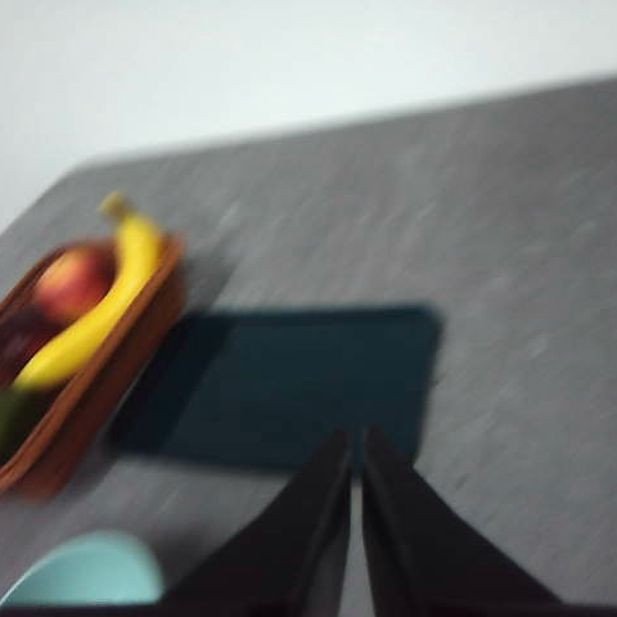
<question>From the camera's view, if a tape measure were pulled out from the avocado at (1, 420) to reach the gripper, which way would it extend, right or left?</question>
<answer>right</answer>
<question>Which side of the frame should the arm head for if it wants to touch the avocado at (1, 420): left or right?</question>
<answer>left</answer>
